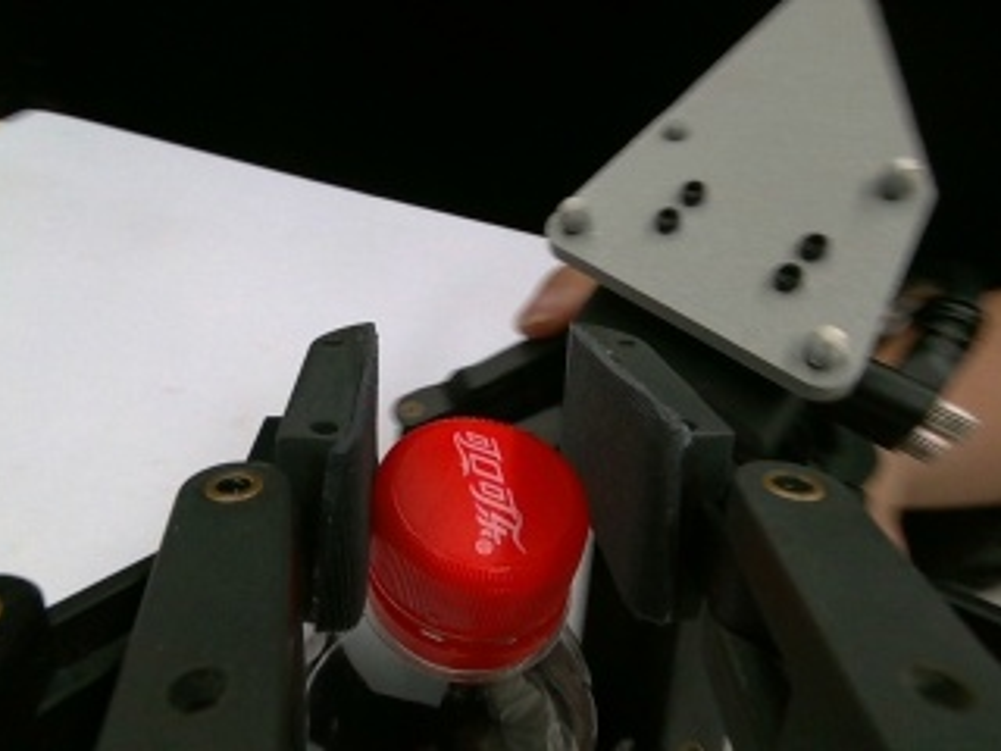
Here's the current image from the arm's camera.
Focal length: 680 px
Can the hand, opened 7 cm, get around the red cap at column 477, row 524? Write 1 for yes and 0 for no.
1
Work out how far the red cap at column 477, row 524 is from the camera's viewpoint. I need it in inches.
3.7
